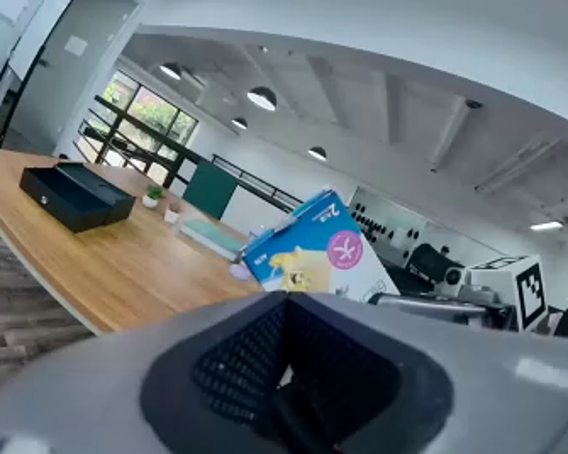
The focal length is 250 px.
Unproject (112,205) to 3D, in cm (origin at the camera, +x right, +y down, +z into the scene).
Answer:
(-48.1, -4.0, 64.7)

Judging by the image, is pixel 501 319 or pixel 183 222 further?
pixel 183 222

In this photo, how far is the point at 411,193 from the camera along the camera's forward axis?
18.749 ft

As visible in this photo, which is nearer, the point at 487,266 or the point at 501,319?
the point at 501,319

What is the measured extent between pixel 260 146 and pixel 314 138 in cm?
146.2

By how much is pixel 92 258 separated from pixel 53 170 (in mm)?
350

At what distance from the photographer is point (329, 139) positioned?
610.1cm

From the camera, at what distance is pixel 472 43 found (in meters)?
1.09

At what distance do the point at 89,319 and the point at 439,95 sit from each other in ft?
14.82

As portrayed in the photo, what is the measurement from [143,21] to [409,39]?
10.863ft

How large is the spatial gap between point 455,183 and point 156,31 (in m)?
6.62

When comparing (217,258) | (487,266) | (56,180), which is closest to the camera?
(487,266)

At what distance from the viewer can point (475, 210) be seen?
17.309 ft

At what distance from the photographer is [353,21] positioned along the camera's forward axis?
137.6 cm

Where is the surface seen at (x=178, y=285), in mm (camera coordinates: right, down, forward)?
(-259, 153, 628)

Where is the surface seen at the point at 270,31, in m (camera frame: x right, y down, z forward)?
(-0.111, -1.532, 1.632)

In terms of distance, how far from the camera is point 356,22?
136.7 centimetres

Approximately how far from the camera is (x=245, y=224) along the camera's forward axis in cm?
153.6

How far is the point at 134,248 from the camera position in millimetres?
657

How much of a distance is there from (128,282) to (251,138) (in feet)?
21.11

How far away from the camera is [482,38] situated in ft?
3.48

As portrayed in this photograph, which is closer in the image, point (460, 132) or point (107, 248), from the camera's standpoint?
point (107, 248)

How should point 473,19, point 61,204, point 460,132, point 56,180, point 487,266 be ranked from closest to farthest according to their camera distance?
point 487,266 < point 61,204 < point 56,180 < point 473,19 < point 460,132
